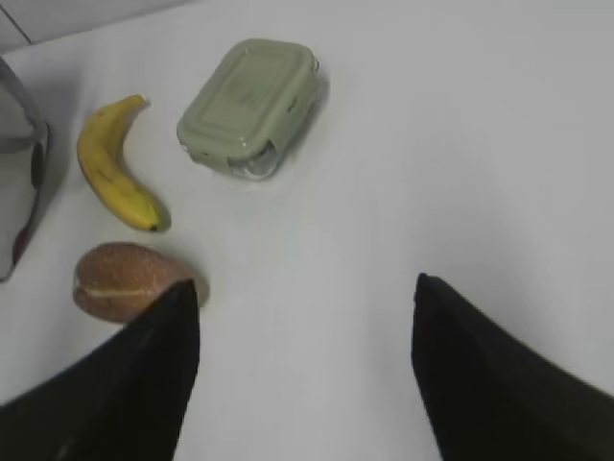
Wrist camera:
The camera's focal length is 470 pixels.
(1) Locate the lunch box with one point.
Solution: (249, 101)
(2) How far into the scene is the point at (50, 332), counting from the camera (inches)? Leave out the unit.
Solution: 16.9
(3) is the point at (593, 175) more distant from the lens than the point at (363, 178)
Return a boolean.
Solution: False
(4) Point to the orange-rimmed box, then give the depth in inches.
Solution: Not found
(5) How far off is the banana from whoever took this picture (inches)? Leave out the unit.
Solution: 18.6
